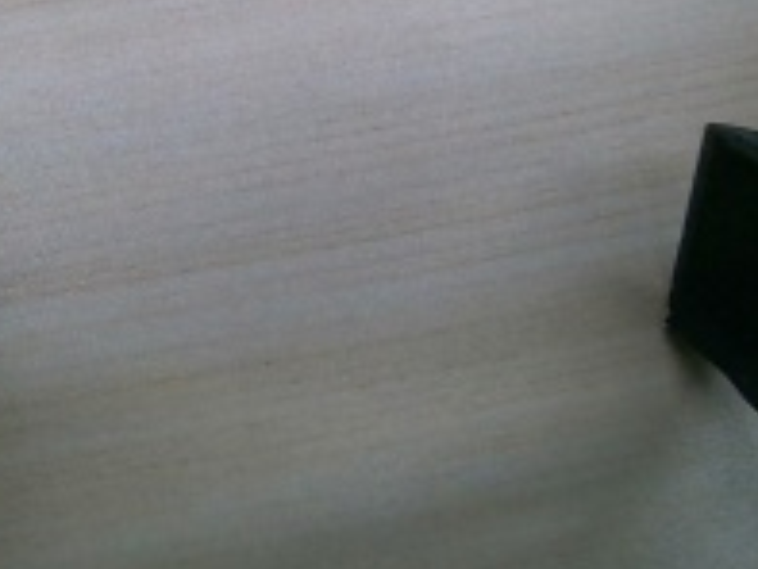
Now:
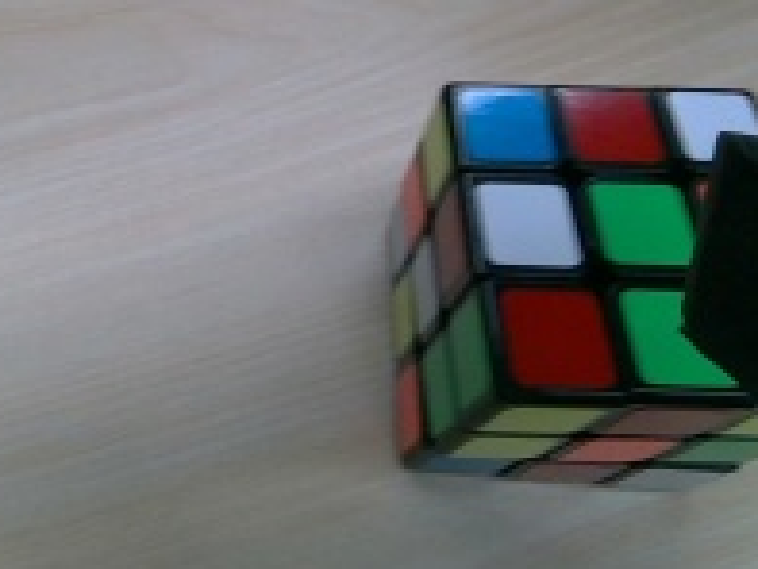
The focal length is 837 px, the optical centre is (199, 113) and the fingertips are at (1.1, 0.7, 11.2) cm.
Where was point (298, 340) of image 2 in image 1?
[704, 101]
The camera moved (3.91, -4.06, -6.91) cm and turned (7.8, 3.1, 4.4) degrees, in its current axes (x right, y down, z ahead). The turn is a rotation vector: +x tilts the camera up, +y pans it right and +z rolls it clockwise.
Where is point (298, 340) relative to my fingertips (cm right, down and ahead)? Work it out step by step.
In image 1: (704, 101)
Lens distortion: small
With the camera's turn undone = (704, 101) rotated by (-7.8, -3.1, -4.4) degrees = (648, 178)
Disparity in x = 648 - 298 = 350 px
Pixels from centre = 648 - 199 = 449 px
Depth = (focal length * move right - pixels from centre * move ahead) / disparity = (837 * 3.91 - 449 * (-6.91)) / 350 = (3272.67 - (-3102.59)) / 350 = 6375.26 / 350 = 18.2 cm
Right of the camera = (x - centre x) * depth / focal length = (298 - 199) * 18.2 / 837 = 2.2 cm
Down from the camera = (y - centre y) * depth / focal length = (340 - 113) * 18.2 / 837 = 4.9 cm
Offset = (right, down, depth) - fingertips = (2.2, 4.9, 18.2) - (1.1, 0.7, 11.2) = (1.1, 4.2, 7.0) cm
Between the fingers? no
